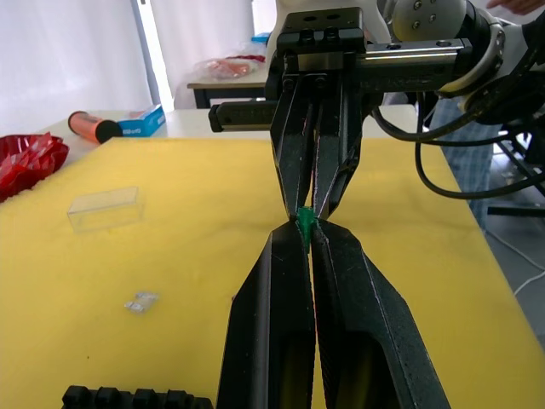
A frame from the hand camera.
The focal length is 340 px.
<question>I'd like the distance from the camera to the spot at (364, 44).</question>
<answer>Somewhere near 14.3 cm.</answer>
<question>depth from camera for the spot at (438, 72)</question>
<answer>14.5 cm.</answer>
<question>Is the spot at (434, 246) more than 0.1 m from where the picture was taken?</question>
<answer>yes</answer>
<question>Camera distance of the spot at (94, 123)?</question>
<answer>The spot at (94, 123) sits about 60.8 cm away.</answer>
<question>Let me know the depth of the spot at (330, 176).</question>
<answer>Roughly 11.1 cm from the viewpoint.</answer>
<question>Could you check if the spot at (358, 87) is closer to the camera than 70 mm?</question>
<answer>no</answer>
